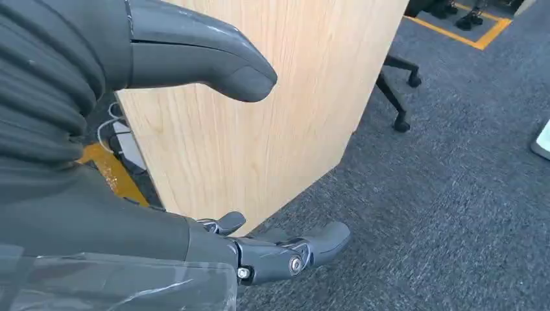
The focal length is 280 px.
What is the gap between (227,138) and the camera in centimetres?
44.5

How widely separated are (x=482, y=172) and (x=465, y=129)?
23.7cm

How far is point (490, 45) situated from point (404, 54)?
27.46 inches

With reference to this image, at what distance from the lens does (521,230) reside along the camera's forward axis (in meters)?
0.895

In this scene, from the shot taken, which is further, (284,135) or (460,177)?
(460,177)

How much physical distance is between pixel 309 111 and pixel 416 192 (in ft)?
1.946

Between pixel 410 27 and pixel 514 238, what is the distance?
4.937 feet

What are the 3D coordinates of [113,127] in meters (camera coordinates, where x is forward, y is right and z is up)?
(0.946, -0.548, 0.100)

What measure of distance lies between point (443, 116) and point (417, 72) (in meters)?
0.264

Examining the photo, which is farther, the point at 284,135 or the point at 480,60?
the point at 480,60

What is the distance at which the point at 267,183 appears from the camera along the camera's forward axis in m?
0.664

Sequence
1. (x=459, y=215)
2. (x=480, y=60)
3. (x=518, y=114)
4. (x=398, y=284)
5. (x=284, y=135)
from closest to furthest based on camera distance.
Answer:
(x=284, y=135) < (x=398, y=284) < (x=459, y=215) < (x=518, y=114) < (x=480, y=60)

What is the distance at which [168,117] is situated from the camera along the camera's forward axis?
0.339 metres

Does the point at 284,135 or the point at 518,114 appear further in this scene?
the point at 518,114

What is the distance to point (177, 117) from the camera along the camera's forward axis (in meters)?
0.348

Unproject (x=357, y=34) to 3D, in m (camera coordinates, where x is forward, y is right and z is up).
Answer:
(0.518, 0.152, 0.230)

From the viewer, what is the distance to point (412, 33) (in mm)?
1803

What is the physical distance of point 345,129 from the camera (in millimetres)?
801

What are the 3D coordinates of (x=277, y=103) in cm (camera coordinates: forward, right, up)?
(48.2, 0.4, 9.2)

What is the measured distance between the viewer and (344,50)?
0.527 m

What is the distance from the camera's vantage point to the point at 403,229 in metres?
0.858

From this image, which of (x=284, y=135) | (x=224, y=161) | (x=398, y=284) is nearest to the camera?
(x=224, y=161)

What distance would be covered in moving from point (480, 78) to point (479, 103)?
25.7cm
